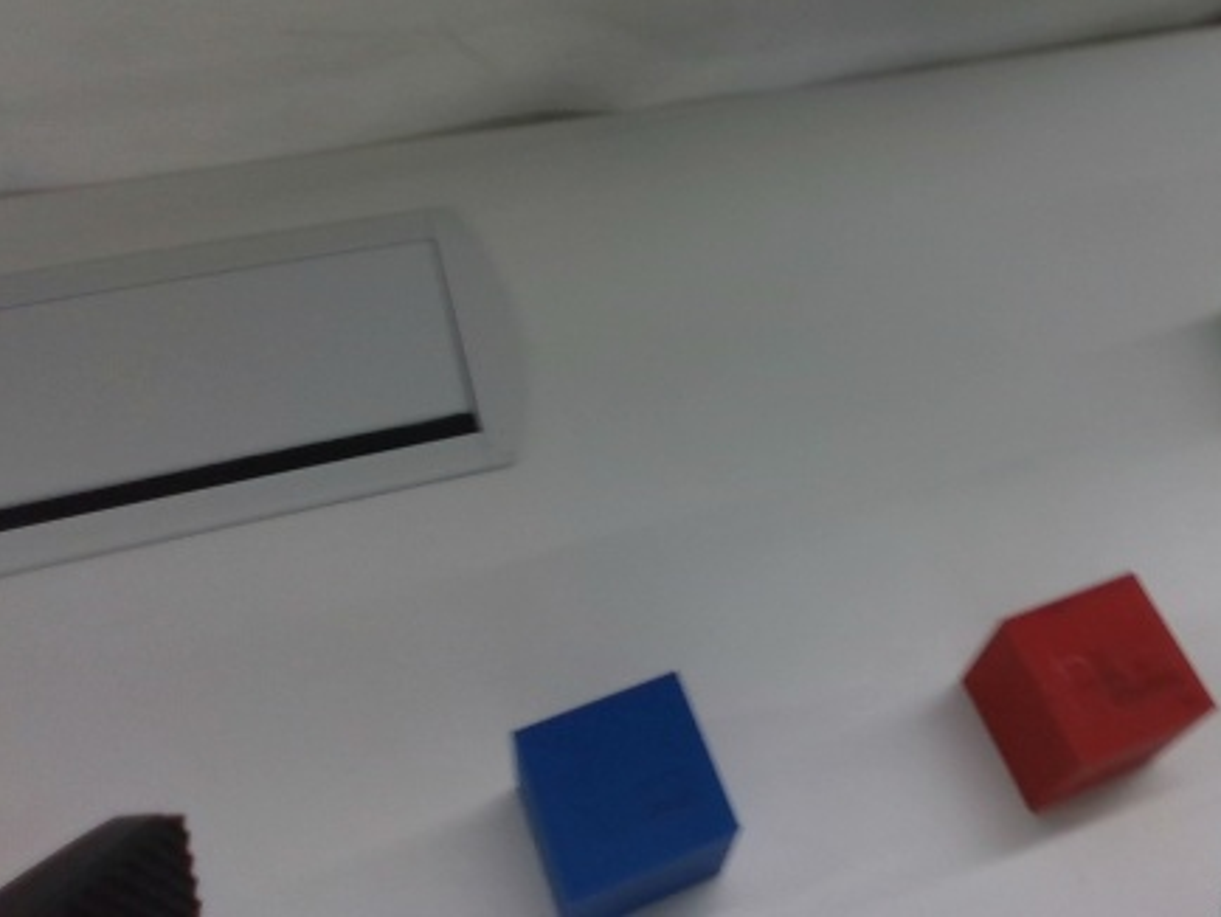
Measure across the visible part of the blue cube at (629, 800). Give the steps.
Physical size ≈ 5.1 cm
Edge pixels: (534, 836), (715, 768)
Apparent size = sqrt((715 - 534)^2 + (836 - 768)^2) = 193 px
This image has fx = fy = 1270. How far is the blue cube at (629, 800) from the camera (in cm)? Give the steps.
Distance from the camera = focal length * physical size / apparent size = 1270 * 5.1 / 193 = 33.6 cm
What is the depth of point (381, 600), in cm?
41.9
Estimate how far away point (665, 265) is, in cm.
48.6
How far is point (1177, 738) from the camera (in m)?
0.372
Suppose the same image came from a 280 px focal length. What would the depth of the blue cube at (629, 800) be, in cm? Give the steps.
Distance from the camera = focal length * physical size / apparent size = 280 * 5.1 / 193 = 7.4 cm
